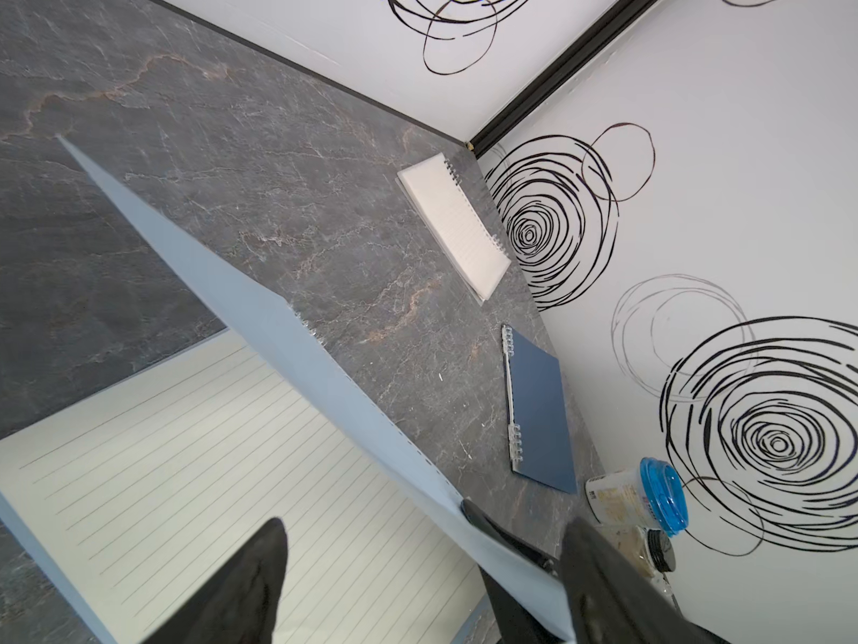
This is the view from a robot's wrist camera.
**What's the approach distance from the fingertips to the lined page at x=142, y=481?
A: 19.0 centimetres
B: 12.6 centimetres
C: 8.4 centimetres**
C

**So is the lined page at x=142, y=481 left of the fingers, or right of them?
A: left
B: right**
A

